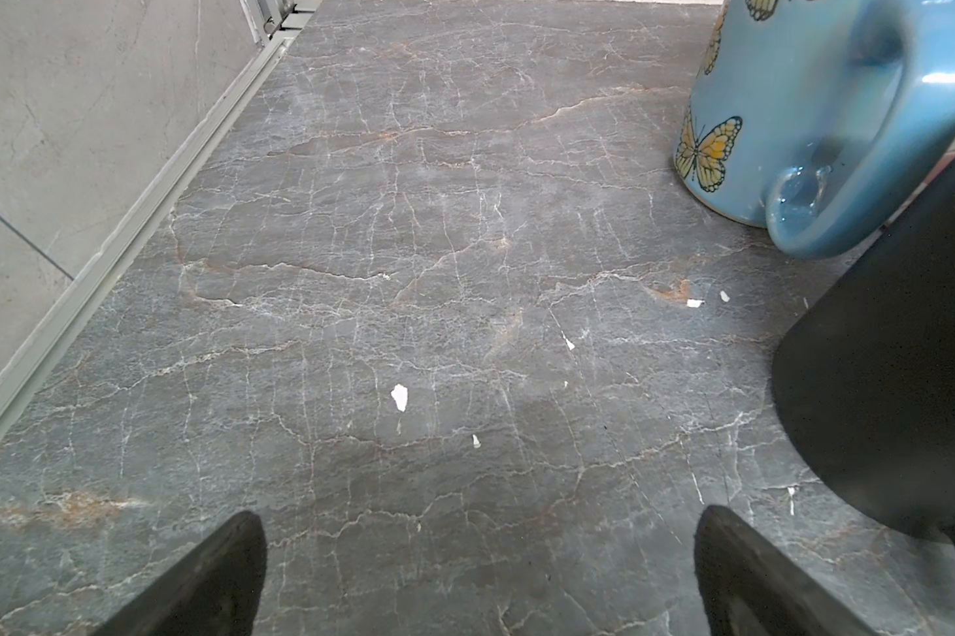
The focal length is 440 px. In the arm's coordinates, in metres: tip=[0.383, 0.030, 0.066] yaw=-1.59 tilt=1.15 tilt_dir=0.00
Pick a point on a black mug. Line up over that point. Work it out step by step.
Black mug: pixel (940, 373)
Going straight down, the gripper lands at: (484, 584)
Offset right in the picture ≈ 0.115 m
Offset up in the picture ≈ 0.033 m
Picture right, in the arm's axes = (cos(yaw), sin(yaw)) = (cos(-1.59), sin(-1.59)) = (-0.019, -1.000)
Picture up, in the arm's axes = (-sin(yaw), cos(yaw)) = (1.000, -0.019)
Move = offset right * picture right + offset up * picture up = 0.115 * (-0.019, -1.000) + 0.033 * (1.000, -0.019) = (0.031, -0.116) m
Target = tip + move = (0.383, 0.030) + (0.031, -0.116) = (0.414, -0.086) m
Length of the move = sqrt(0.031^2 + (-0.116)^2) = 0.120 m
Lined up before moving (within 0.02 m)? 0.120 >= 0.02, so no
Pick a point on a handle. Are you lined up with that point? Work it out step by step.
Handle: pixel (923, 25)
Going straight down, the gripper lands at: (484, 584)
Offset right in the picture ≈ 0.122 m
Offset up in the picture ≈ 0.104 m
Picture right, in the arm's axes = (cos(yaw), sin(yaw)) = (cos(-1.59), sin(-1.59)) = (-0.019, -1.000)
Picture up, in the arm's axes = (-sin(yaw), cos(yaw)) = (1.000, -0.019)
Move = offset right * picture right + offset up * picture up = 0.122 * (-0.019, -1.000) + 0.104 * (1.000, -0.019) = (0.102, -0.124) m
Target = tip + move = (0.383, 0.030) + (0.102, -0.124) = (0.485, -0.094) m
Length of the move = sqrt(0.102^2 + (-0.124)^2) = 0.161 m
Lined up (within 0.02 m)? 0.161 >= 0.02, so no
